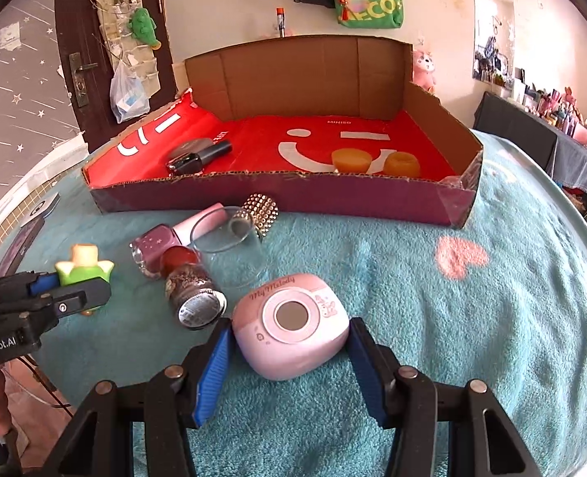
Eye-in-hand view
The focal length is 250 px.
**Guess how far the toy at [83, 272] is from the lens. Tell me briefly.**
12.1 cm, roughly.

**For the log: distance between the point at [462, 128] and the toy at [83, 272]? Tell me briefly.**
28.3 cm or so.

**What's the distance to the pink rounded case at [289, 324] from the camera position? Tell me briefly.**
Maybe 10.0 cm.

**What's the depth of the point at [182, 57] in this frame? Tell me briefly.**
Depth: 112.4 cm.

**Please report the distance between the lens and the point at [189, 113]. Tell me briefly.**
Somewhere near 35.9 cm.

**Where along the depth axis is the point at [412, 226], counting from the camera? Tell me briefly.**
About 17.5 cm.

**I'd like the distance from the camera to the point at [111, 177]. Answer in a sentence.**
The depth is 23.0 cm.

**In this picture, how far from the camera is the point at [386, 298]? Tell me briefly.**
Approximately 13.1 cm.

